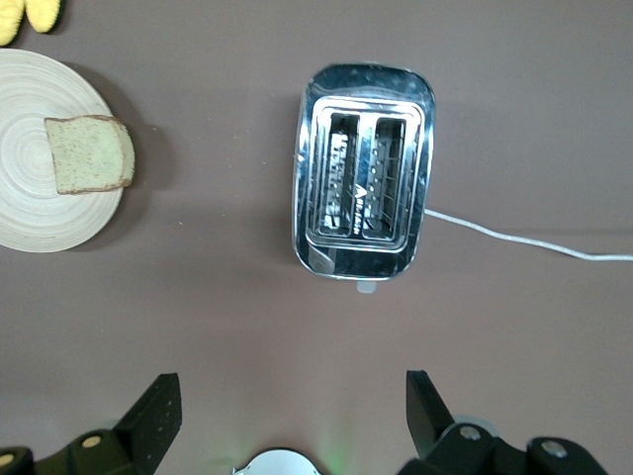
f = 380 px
**Question:** Would turning the camera to the right make the plate @ [43, 220] drift toward the edge of the frame? Answer in JSON.
**Answer:** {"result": "yes"}

**Question:** To move the plate @ [43, 220] toward the frame edge it is already nearest, should the wrist yaw left or right? Answer in JSON.
**Answer:** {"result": "right"}

